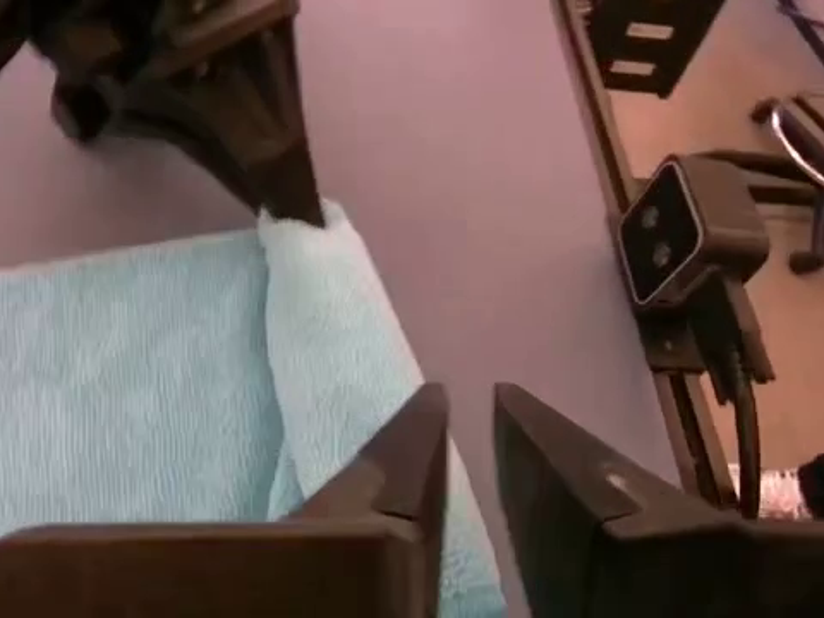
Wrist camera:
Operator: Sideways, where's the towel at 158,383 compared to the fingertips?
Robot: 10.3 centimeters left.
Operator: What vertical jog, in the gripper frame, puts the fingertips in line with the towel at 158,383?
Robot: 3.6 centimeters down.
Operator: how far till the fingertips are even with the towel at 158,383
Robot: 8.1 centimeters.
